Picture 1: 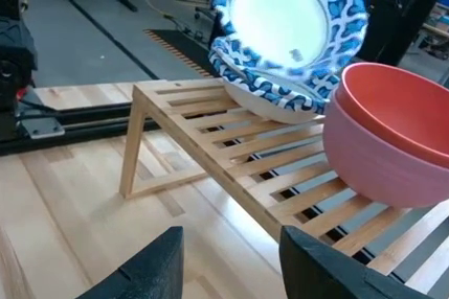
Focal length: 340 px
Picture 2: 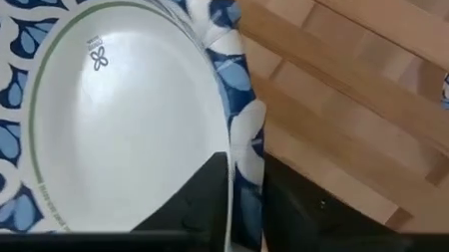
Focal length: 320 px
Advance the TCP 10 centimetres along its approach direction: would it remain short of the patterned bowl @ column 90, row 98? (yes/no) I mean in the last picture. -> No.
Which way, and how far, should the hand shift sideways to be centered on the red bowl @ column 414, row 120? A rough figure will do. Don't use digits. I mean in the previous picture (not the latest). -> Twenty-one centimetres right.
